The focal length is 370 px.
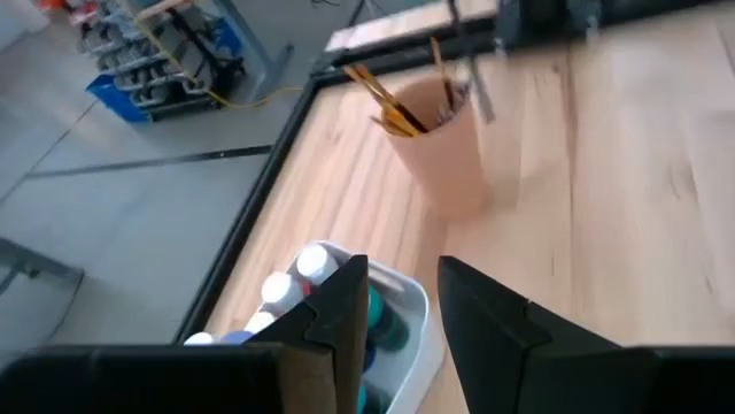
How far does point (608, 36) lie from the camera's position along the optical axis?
0.446m

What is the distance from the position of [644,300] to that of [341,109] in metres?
0.467

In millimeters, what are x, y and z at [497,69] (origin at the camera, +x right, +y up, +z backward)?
(170, 188, -495)

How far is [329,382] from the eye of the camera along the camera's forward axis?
59 millimetres

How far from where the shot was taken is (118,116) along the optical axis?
379.5cm

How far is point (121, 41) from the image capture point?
2.636 metres

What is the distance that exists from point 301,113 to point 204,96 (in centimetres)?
264.4

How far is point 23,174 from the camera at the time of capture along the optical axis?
379.5 centimetres

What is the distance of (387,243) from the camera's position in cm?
40.6

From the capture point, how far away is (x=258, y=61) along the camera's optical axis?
9.447 feet

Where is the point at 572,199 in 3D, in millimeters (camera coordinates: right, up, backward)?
(189, 10, -346)

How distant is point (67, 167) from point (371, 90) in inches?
172.93

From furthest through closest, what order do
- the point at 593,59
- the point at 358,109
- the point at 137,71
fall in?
the point at 137,71 > the point at 358,109 > the point at 593,59

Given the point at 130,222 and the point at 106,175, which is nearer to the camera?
the point at 130,222

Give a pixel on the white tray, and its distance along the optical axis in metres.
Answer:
[397,366], 0.322 metres

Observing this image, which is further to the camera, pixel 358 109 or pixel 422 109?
pixel 358 109

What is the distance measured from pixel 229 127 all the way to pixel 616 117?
271.3 centimetres

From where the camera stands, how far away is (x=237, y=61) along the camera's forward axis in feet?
10.008
